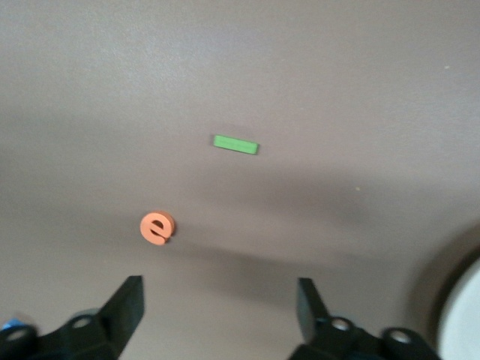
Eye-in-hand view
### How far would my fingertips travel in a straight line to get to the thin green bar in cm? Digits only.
10.2

